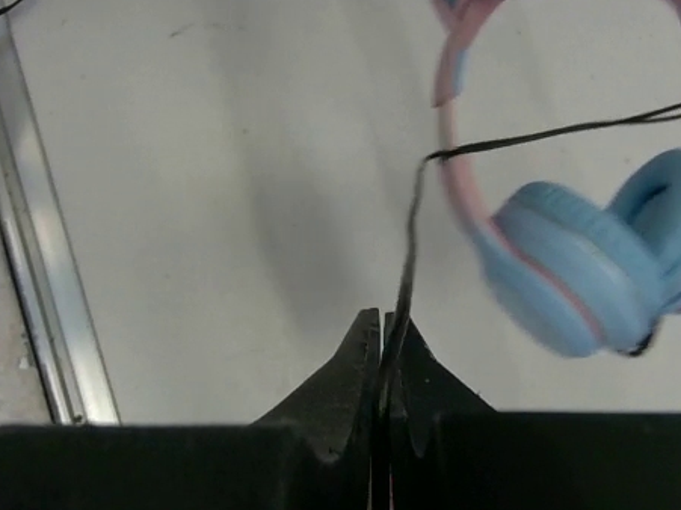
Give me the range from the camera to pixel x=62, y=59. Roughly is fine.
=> 45 cm
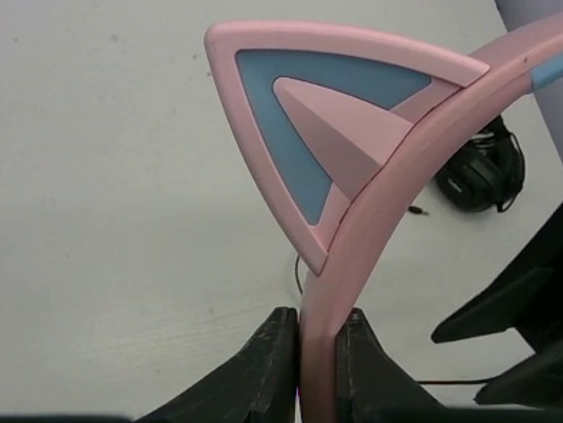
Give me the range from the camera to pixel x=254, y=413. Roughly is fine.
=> 8 cm
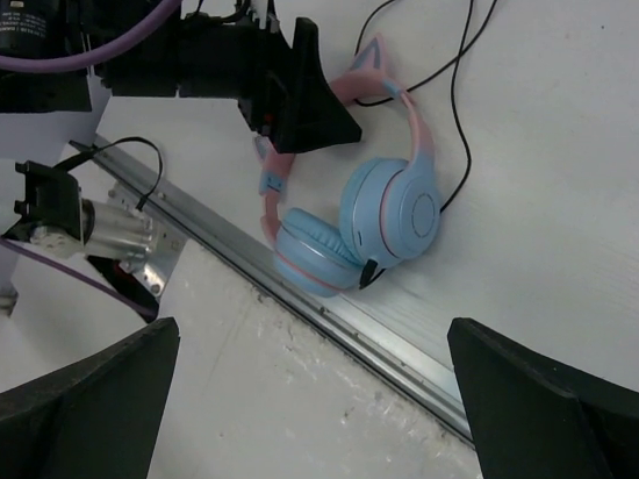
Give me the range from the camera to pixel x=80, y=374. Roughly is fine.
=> 10 cm
